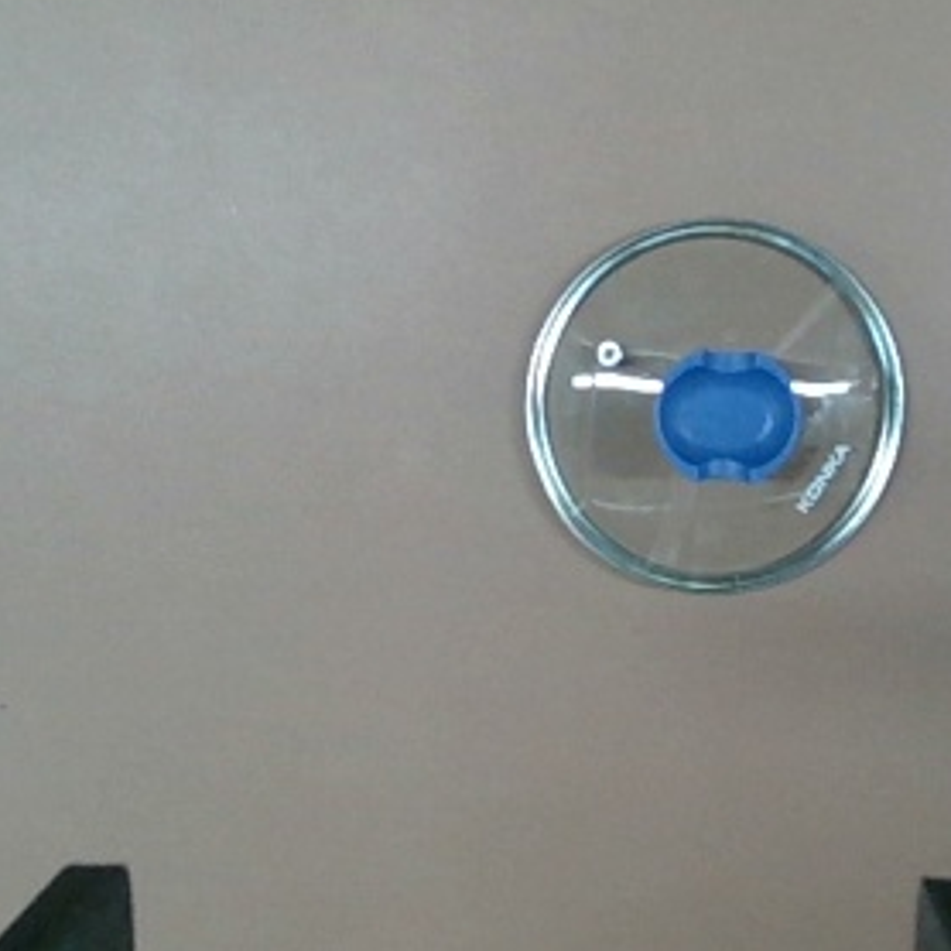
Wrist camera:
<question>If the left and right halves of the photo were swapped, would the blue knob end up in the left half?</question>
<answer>yes</answer>
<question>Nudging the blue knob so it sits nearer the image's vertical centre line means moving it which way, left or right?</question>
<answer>left</answer>
